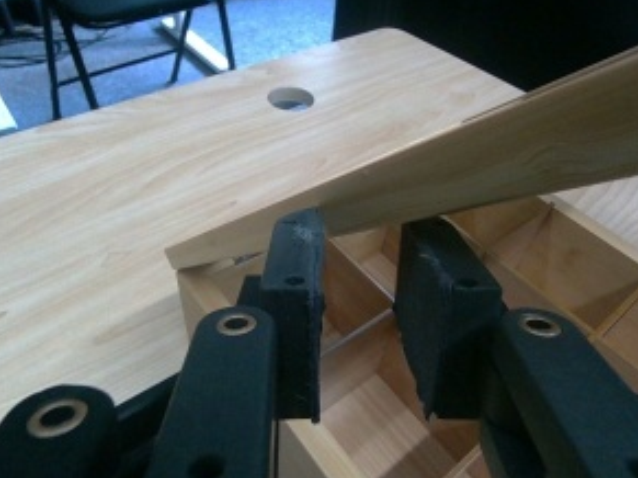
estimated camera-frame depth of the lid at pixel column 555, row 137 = 0.067 metres
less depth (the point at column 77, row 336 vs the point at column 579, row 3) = the point at column 77, row 336
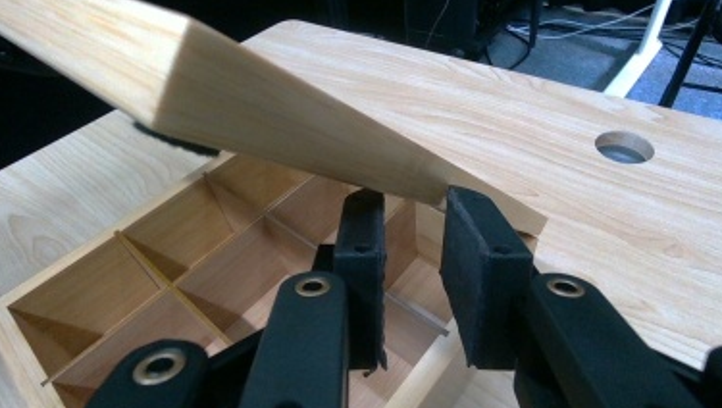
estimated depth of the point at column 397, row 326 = 0.237 metres
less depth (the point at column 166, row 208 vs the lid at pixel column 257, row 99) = the lid at pixel column 257, row 99
